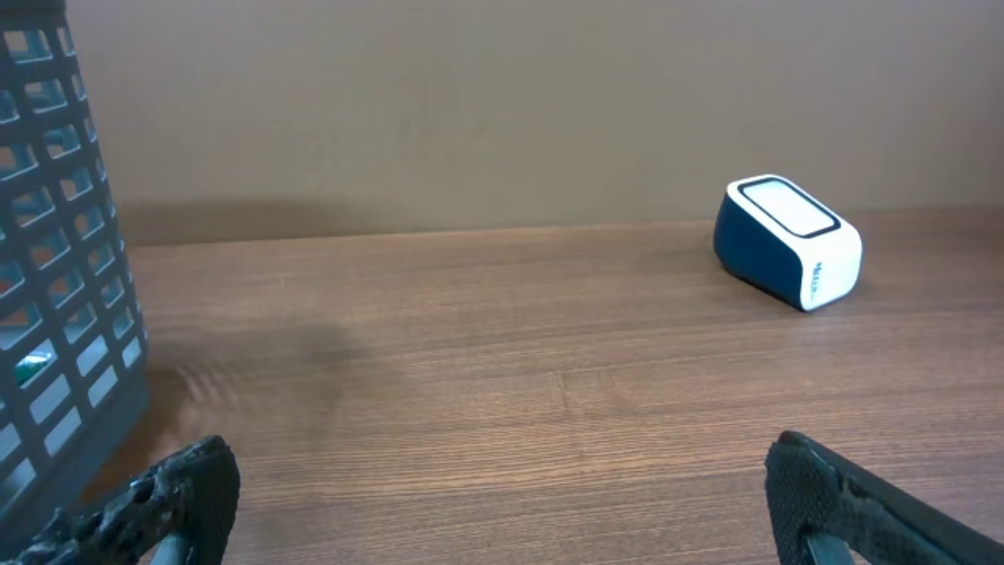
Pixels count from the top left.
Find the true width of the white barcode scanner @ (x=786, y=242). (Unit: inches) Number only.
5.5

